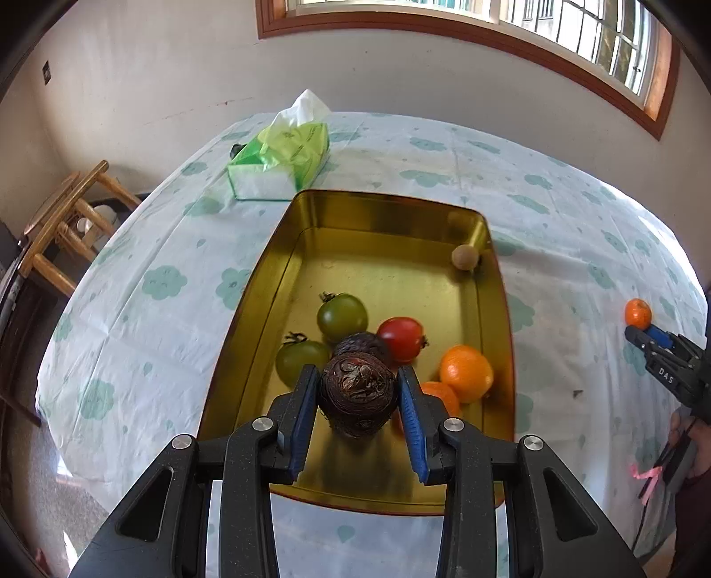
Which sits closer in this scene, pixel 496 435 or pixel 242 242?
pixel 496 435

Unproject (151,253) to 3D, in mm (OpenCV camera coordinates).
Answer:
(-253, -58, 264)

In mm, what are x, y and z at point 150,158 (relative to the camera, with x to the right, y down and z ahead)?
(-1115, -773, 1013)

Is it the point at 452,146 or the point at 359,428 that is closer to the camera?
the point at 359,428

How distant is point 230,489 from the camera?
0.163ft

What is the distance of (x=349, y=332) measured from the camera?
0.610ft

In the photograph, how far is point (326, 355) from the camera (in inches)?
6.96

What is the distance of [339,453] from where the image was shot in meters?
0.16

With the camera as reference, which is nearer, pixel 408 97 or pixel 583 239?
pixel 583 239

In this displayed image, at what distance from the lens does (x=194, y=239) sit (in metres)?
0.28

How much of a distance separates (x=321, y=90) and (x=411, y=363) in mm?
941

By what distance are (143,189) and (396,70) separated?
1.55m

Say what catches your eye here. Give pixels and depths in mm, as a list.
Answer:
- red tomato (401,337): 181 mm
- small tan ball (465,257): 233 mm
- green tissue pack (284,155): 273 mm
- gold tin (266,284): 207 mm

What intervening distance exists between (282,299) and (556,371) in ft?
0.82

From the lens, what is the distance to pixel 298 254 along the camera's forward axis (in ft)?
0.84

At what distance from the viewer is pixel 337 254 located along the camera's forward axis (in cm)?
25.6

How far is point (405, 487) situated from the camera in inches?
5.82

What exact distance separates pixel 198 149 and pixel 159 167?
0.34 meters
